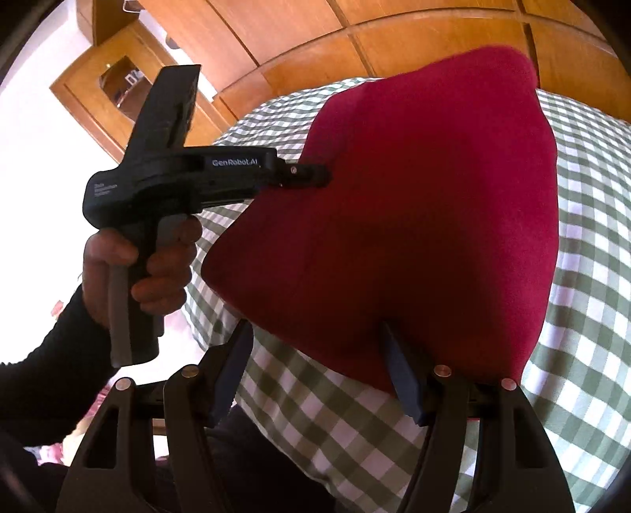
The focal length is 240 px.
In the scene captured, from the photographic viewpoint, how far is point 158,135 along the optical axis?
0.102m

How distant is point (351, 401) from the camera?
0.122 metres

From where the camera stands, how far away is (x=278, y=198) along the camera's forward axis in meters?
0.172

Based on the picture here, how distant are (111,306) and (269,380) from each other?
120 millimetres

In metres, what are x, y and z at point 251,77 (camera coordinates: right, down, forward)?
(-0.234, -0.670, 0.661)

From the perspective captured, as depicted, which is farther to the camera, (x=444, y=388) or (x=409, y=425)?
(x=409, y=425)

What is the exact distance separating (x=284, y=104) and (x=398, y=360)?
0.679 metres

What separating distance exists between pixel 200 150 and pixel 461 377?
14.7 cm

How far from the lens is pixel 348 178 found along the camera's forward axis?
0.510ft

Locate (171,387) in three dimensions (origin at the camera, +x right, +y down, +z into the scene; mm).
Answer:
(-49, 41, 64)

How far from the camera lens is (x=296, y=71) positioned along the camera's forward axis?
0.560 meters

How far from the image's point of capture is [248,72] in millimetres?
640

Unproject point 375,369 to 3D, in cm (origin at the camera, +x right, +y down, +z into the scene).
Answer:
(3.1, 5.6, 12.1)

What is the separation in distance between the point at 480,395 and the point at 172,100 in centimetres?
20.5

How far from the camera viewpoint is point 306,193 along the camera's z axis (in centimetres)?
16.6

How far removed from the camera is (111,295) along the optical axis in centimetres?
11.5

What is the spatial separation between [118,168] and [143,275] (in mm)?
69

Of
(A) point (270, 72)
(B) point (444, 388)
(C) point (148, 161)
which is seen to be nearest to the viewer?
(B) point (444, 388)

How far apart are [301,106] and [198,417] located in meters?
0.587

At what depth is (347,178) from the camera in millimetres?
156

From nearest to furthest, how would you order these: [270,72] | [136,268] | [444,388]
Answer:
[444,388] → [136,268] → [270,72]

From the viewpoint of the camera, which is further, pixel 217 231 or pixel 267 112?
pixel 267 112

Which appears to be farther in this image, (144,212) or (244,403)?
(244,403)
